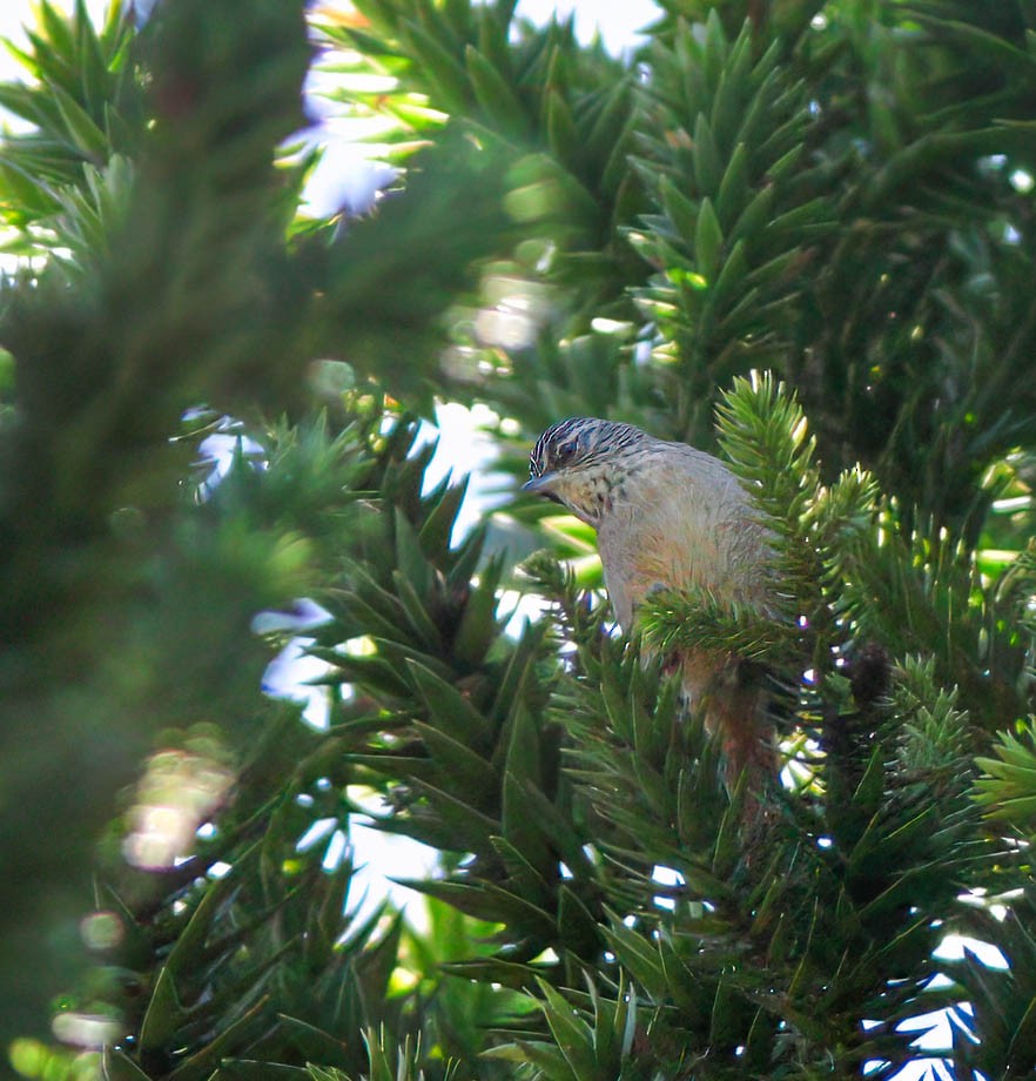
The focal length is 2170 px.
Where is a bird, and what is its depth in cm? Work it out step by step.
Position in the image: (673, 551)
Opposite edges: (596, 417), (775, 777)
Size in pixels = √((775 − 596)² + (777 − 417)²) = 402 px
Actual size ≈ 9.5 cm
Depth = focal length × actual size / size in pixels = 2170 × 9.5 / 402 = 51.3 cm
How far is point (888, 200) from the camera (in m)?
0.508
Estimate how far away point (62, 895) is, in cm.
26.2
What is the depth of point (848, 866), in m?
0.374
